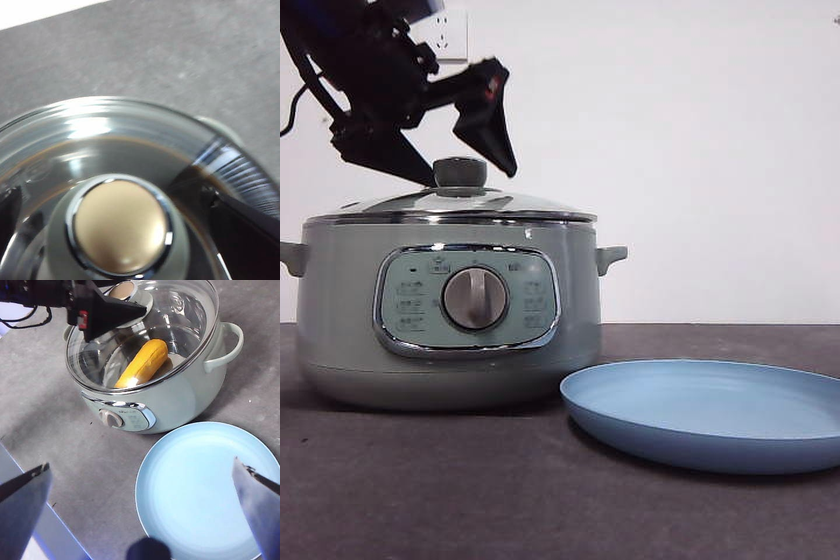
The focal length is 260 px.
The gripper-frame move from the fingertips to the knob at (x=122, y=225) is 0.5cm to the right, 0.1cm down and 2.3cm back.
